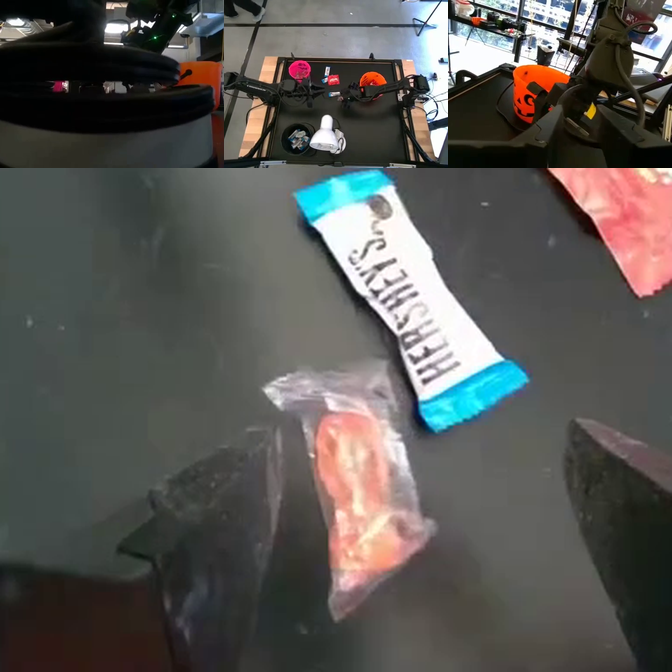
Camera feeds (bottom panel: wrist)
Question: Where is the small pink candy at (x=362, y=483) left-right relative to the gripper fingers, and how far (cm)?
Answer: 1.3 centimetres left

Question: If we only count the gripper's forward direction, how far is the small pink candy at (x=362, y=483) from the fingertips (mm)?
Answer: 54 millimetres

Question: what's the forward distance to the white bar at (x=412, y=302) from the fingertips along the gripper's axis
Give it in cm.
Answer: 8.3 centimetres

